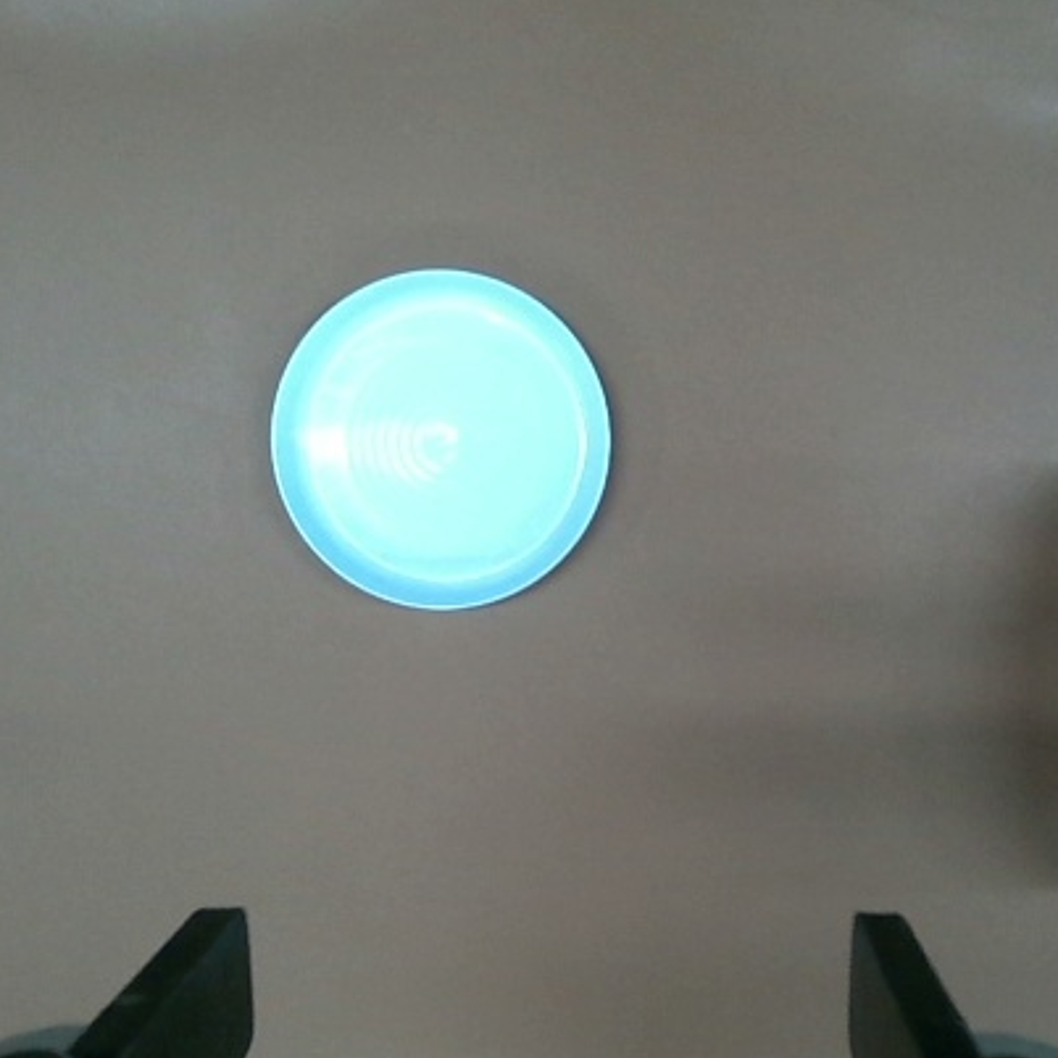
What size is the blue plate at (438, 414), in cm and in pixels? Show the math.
Physical size ≈ 18.5 cm
Edges: (440, 272), (440, 609)
Size in pixels = 609 - 272 = 337 px
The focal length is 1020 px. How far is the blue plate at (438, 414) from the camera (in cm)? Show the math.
Distance from the camera = focal length · physical size / size in pixels = 1020 · 18.5 / 337 = 56.0 cm
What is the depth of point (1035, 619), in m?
0.60
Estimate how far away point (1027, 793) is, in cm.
61.3
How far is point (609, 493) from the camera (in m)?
0.58
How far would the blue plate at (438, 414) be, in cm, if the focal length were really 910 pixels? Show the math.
Distance from the camera = focal length · physical size / size in pixels = 910 · 18.5 / 337 = 50.0 cm
